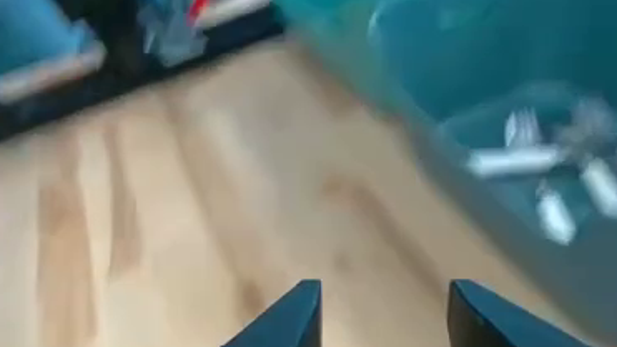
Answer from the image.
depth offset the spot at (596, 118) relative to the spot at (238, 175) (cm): -7
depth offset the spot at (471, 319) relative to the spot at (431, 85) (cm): -34
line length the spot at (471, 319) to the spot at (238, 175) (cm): 40
